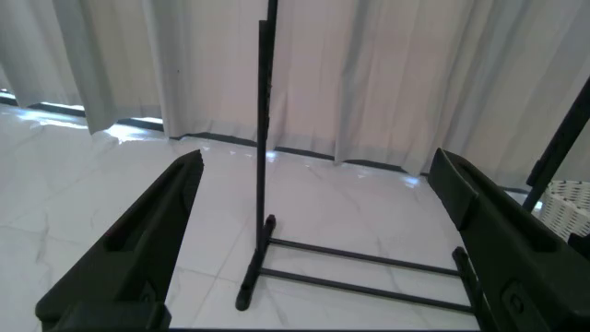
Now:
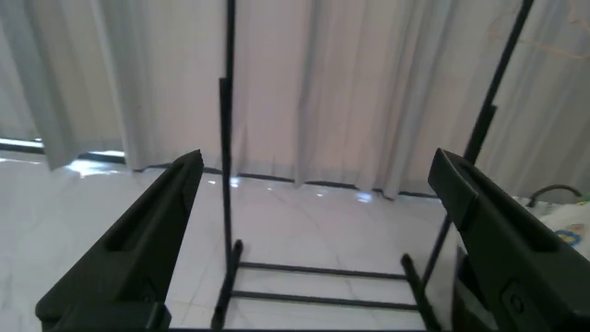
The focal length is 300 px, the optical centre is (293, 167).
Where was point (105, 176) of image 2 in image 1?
[142, 143]
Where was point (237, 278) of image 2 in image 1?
[267, 256]
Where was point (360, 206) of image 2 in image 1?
[407, 191]
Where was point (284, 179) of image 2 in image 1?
[323, 155]
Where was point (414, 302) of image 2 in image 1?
[468, 303]
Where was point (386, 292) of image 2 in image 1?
[435, 288]
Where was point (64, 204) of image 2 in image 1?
[101, 166]
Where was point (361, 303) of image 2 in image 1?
[405, 297]
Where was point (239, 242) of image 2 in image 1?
[271, 217]
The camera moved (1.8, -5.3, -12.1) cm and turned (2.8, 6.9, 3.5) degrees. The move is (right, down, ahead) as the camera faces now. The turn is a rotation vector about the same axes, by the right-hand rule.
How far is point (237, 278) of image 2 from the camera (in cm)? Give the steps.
Same point in image 1: (267, 256)
Lens distortion: small
Corrected for the turn = (267, 256) rotated by (-2.8, -6.9, -3.5) degrees = (236, 276)
Shift in y = 276 − 278 = -2 px, too small to triangulate
Depth ≈ 112.1 cm
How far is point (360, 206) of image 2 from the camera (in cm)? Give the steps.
Same point in image 1: (407, 191)
Lens distortion: small
Corrected for the turn = (407, 191) rotated by (-2.8, -6.9, -3.5) degrees = (369, 199)
Shift in x = 369 − 360 = 9 px, too small to triangulate
Depth ≈ 164.8 cm
